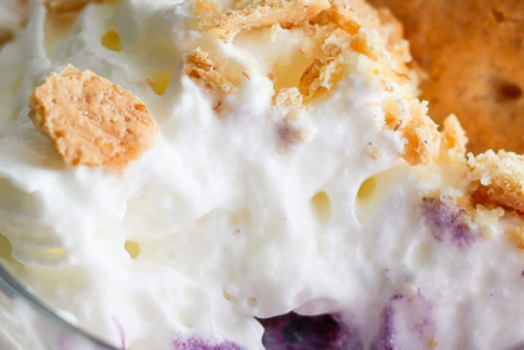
The whipped cream appears at a camera distance of 0.200 metres.
As far as I can tell, the cracker crumb @ (92, 120) is 0.198 metres from the camera.
The surface at (251, 59) sits 0.204 metres from the camera.
